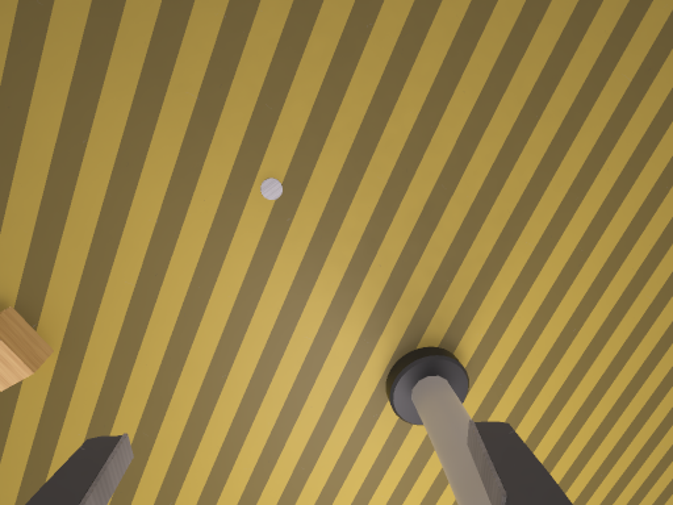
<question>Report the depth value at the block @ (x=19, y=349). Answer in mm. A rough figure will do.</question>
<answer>346 mm</answer>
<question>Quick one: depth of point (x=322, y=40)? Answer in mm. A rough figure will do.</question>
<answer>333 mm</answer>
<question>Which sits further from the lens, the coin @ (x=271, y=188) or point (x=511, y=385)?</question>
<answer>point (x=511, y=385)</answer>
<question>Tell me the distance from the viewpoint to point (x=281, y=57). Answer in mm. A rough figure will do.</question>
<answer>332 mm</answer>
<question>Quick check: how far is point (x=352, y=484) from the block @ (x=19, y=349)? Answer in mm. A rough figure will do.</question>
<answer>378 mm</answer>
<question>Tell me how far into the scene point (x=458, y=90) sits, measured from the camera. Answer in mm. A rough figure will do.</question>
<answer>363 mm</answer>
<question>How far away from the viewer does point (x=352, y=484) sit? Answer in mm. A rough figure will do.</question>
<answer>492 mm</answer>
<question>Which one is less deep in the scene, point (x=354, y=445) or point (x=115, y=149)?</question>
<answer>point (x=115, y=149)</answer>
